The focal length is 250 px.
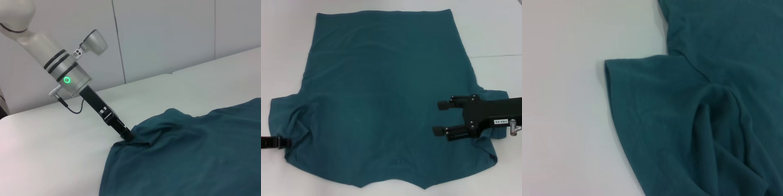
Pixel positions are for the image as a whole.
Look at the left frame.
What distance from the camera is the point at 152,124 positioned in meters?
0.578

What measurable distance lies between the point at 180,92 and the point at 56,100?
419mm

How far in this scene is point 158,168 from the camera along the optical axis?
46.3cm

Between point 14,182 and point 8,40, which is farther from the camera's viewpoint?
point 8,40

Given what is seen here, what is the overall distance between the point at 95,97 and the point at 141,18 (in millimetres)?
453

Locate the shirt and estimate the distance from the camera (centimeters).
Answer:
(195, 155), 47.9 centimeters

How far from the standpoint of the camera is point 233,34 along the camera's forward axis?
1.001 metres

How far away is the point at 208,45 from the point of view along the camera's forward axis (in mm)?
983

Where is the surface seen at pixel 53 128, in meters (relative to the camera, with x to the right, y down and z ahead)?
(-0.214, 0.081, 0.667)

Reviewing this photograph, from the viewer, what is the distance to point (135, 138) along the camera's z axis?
0.542m

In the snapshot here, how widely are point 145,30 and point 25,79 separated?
431 mm

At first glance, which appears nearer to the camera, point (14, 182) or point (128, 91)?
point (14, 182)

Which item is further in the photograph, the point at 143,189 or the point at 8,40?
the point at 8,40

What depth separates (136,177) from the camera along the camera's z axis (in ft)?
1.472

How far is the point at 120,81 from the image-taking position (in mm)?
907

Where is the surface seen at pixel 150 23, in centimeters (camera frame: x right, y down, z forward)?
(6.2, -26.2, 86.3)

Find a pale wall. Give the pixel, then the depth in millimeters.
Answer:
(163, 37), 900 millimeters

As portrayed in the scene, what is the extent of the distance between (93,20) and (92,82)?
0.210 m

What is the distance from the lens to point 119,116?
675mm
